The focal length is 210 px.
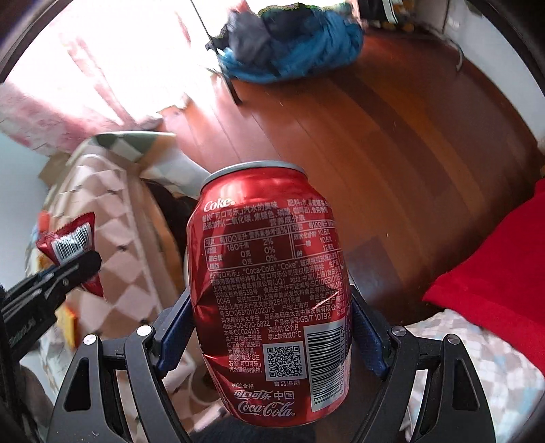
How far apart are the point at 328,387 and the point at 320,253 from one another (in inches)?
2.27

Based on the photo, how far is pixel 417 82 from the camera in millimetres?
590

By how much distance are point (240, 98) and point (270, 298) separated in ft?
2.968

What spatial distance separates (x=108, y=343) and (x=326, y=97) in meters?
0.865

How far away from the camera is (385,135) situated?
581 millimetres

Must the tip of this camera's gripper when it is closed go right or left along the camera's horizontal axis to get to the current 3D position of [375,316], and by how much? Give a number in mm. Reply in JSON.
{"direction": "right", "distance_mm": 46}

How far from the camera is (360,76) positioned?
65.3cm

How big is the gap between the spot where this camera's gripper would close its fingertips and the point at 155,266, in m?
0.271

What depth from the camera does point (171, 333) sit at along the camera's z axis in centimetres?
7.3

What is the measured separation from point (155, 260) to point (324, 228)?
330mm

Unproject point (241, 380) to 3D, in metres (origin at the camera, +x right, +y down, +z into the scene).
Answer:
(-0.012, 0.060, 0.069)

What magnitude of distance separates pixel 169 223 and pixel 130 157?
9.48 inches

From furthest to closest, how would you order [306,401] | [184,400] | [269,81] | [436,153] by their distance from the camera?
[269,81]
[436,153]
[184,400]
[306,401]

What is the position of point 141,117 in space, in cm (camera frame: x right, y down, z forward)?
(-61.8, -55.2, 75.9)

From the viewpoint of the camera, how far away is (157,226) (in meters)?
0.390

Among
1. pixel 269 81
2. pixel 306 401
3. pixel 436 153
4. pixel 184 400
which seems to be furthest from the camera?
pixel 269 81

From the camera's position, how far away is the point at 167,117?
2.785 ft

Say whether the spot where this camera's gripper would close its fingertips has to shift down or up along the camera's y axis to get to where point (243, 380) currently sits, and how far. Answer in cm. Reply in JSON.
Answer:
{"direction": "down", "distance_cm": 2.3}

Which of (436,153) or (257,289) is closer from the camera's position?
(257,289)

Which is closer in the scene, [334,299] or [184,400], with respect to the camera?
[334,299]

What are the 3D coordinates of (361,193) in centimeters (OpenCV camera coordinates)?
(26.3, -11.3, 56.5)

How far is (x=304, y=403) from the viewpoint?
6.4 centimetres

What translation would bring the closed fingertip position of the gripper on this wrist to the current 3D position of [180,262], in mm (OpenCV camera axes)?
(-187, 25, 273)

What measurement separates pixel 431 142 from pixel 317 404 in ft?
2.710

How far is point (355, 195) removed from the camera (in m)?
0.568

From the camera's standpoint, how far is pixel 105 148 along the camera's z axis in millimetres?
315
